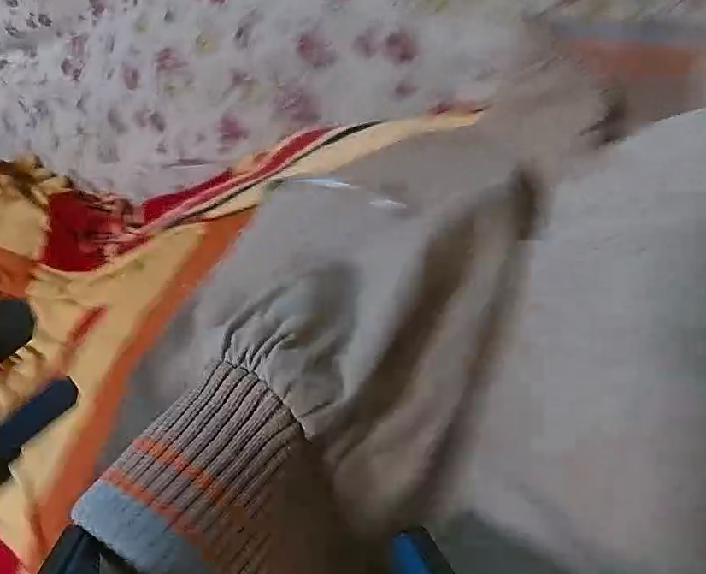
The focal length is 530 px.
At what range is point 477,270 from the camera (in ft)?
0.617

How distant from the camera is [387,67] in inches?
13.11

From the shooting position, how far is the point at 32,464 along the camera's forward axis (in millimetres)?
322

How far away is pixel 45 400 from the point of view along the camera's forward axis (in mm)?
221

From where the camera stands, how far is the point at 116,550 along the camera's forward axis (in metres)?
0.093

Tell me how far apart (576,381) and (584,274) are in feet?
0.131

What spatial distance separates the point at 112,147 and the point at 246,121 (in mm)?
203

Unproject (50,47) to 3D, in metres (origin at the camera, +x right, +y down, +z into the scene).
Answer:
(-0.342, -0.319, 0.529)

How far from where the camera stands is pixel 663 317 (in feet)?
0.423

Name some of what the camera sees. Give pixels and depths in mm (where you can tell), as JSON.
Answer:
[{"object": "blanket", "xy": [94, 308]}, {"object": "jacket", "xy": [658, 351], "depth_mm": 126}]

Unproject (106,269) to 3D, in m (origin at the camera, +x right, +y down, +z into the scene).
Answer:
(-0.255, -0.025, 0.513)

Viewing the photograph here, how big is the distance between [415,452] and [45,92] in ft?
2.098

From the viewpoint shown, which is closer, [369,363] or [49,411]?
[369,363]

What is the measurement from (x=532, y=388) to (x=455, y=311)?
0.133 ft

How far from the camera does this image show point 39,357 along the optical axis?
492mm

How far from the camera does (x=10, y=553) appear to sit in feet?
0.918

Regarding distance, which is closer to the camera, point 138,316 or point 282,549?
point 282,549

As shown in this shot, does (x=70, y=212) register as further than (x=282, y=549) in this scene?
Yes
